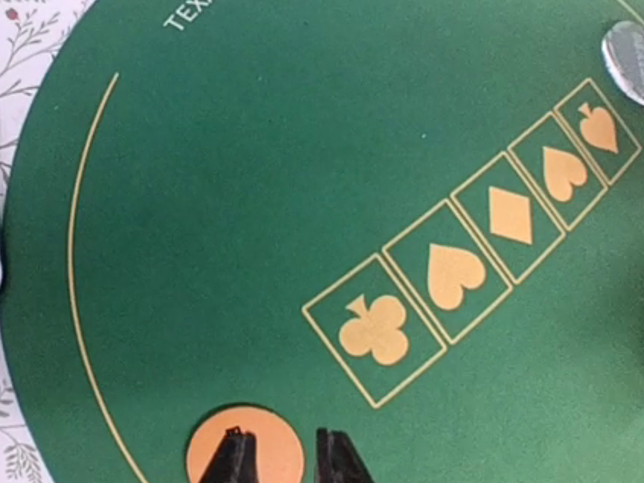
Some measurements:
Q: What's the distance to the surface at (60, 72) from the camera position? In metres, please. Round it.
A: It's about 0.22 m away.
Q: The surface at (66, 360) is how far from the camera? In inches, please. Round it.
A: It's roughly 8 in from the lens.
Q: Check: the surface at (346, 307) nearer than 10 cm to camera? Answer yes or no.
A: No.
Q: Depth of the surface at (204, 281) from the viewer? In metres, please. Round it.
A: Around 0.22 m.
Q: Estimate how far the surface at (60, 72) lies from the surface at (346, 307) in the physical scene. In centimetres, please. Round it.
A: They're about 18 cm apart.
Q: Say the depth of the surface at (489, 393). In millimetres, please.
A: About 230 mm.
